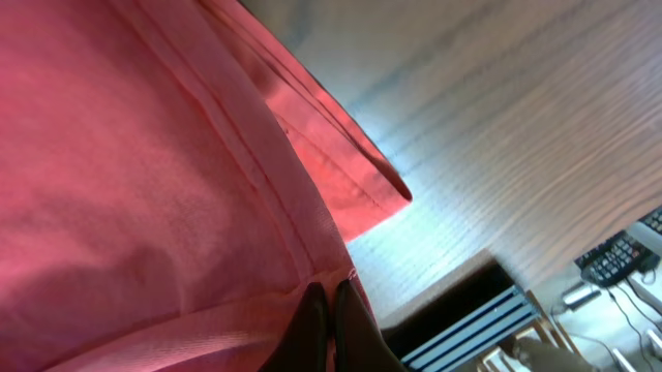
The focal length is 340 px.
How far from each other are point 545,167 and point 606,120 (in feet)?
0.130

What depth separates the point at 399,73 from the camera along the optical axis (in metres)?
0.146

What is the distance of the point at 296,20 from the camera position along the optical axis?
0.126m

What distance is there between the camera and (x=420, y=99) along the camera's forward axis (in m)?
0.155

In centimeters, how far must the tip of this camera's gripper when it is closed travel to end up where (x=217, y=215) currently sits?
6.9

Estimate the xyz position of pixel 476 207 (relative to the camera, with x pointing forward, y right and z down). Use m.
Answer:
(0.202, 0.090, 0.014)

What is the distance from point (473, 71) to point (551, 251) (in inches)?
6.70

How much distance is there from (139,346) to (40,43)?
0.436 feet

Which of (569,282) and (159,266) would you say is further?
(569,282)

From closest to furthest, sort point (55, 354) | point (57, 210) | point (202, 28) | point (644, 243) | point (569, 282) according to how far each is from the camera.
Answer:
point (202, 28)
point (57, 210)
point (55, 354)
point (644, 243)
point (569, 282)

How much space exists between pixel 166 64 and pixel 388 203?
122 mm

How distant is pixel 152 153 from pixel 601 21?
206 mm

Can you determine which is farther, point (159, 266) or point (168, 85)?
point (159, 266)

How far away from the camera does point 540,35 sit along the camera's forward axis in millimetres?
150

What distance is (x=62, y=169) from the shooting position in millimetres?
130

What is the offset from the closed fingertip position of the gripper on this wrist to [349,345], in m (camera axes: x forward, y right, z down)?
(-0.034, 0.004, -0.006)

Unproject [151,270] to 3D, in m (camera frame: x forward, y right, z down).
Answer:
(0.151, -0.080, 0.039)

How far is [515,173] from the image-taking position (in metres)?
0.194

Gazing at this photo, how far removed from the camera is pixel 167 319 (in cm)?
15.8

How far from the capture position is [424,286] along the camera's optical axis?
23.6 centimetres

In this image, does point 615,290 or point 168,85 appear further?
point 615,290

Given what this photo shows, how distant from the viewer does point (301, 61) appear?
134mm

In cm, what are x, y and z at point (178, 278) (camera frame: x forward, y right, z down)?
(15.3, -6.8, 4.3)

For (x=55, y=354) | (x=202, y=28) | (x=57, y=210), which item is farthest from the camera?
(x=55, y=354)

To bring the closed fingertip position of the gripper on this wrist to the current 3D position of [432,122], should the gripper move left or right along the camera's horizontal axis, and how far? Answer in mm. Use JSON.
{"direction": "right", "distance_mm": 51}

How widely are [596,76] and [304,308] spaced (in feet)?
0.621

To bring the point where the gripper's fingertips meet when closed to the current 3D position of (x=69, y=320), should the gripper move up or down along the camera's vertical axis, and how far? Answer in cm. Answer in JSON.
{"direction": "down", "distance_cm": 3.0}
